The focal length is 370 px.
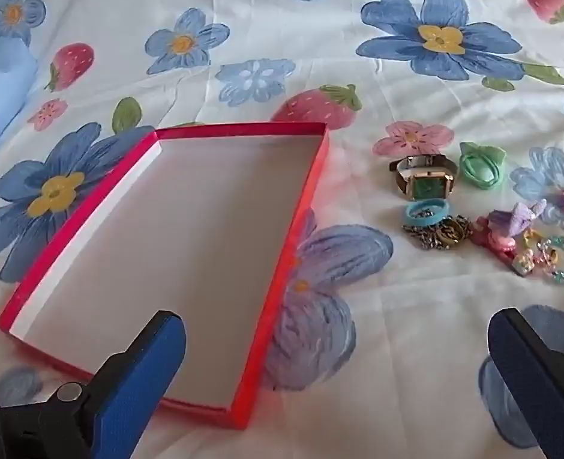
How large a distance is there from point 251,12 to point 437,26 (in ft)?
1.045

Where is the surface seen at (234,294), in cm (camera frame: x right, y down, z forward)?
(-3.3, 4.4, 24.8)

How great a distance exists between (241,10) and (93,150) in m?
0.327

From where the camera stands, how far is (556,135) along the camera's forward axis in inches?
11.93

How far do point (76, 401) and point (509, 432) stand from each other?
17.3 cm

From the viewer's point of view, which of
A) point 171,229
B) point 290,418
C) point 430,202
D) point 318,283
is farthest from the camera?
point 171,229

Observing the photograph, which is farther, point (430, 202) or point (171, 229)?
point (171, 229)

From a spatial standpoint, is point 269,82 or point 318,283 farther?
point 269,82

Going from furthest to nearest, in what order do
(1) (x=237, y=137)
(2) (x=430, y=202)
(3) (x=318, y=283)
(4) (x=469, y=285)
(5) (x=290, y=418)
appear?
1. (1) (x=237, y=137)
2. (2) (x=430, y=202)
3. (3) (x=318, y=283)
4. (4) (x=469, y=285)
5. (5) (x=290, y=418)

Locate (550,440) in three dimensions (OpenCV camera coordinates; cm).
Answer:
(5.9, 5.1, 5.8)

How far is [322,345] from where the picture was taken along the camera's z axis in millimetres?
202

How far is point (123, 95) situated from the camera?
1.671ft

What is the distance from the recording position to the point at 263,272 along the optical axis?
25.9cm

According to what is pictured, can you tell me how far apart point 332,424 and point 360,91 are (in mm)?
389

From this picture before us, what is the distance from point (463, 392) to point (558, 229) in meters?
0.168

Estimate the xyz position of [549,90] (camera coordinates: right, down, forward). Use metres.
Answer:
(0.369, -0.193, 0.390)

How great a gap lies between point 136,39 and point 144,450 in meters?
0.619

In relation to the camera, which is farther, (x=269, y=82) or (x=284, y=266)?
(x=269, y=82)

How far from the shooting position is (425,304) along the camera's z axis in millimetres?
206

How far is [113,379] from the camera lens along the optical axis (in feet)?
0.251

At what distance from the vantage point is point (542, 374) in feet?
0.221

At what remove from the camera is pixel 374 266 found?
240 mm

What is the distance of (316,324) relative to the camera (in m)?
0.215
